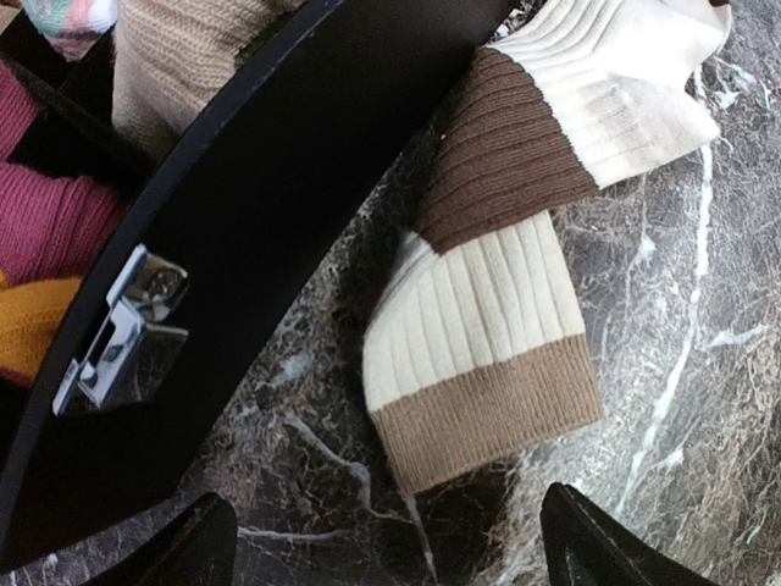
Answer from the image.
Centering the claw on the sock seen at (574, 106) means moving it 60mm to the right and 95mm up.
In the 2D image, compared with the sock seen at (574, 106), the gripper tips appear lower.
